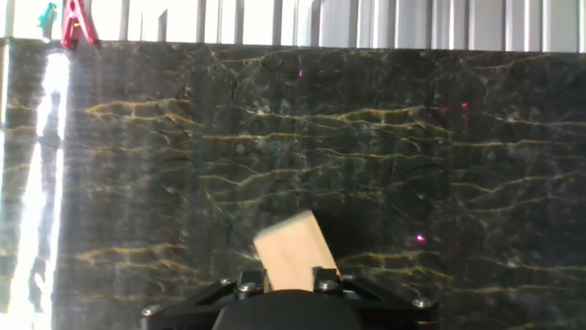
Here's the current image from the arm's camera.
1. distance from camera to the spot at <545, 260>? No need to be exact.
0.43 m
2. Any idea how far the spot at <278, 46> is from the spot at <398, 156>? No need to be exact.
0.17 m
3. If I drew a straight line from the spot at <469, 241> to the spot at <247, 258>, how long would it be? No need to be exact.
0.23 m
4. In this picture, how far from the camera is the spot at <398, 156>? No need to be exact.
0.43 m
